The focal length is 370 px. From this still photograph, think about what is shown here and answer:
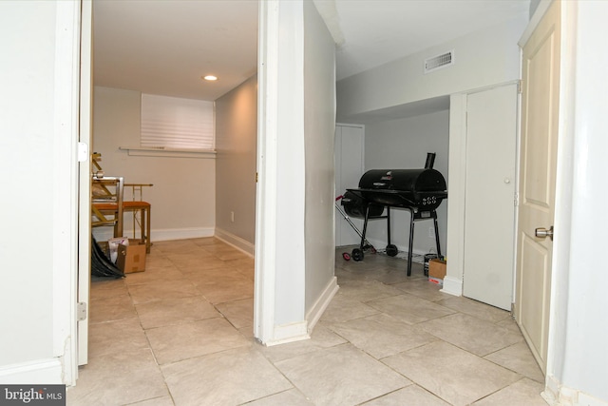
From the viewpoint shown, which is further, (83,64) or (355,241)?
(355,241)

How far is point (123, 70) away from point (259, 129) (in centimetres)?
300

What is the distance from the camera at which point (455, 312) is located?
2.77 m

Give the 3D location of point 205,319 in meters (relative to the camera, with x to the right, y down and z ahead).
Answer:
(-0.68, 0.80, 2.56)

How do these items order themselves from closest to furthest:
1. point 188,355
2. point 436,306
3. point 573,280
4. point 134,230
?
point 573,280
point 188,355
point 436,306
point 134,230

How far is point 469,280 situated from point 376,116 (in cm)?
229

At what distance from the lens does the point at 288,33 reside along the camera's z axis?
2.16 meters

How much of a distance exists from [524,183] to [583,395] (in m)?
1.23

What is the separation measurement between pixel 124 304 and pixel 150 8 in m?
2.21

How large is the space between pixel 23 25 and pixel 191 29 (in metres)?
1.71

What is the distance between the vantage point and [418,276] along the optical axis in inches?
148

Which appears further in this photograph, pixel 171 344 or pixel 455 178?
pixel 455 178

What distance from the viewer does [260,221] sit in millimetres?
2162

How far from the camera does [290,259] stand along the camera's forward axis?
7.30ft

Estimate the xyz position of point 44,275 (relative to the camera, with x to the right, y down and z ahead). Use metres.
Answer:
(-1.13, 0.31, 1.61)

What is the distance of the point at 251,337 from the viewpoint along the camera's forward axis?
2273 mm

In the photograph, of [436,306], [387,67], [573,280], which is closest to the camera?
[573,280]

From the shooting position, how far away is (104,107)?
511 cm

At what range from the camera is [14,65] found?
154cm

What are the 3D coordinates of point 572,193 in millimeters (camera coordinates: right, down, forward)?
(1151, -41, 1591)

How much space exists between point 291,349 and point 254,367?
28 centimetres

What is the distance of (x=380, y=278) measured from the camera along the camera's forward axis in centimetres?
369

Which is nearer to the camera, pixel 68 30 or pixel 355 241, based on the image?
pixel 68 30
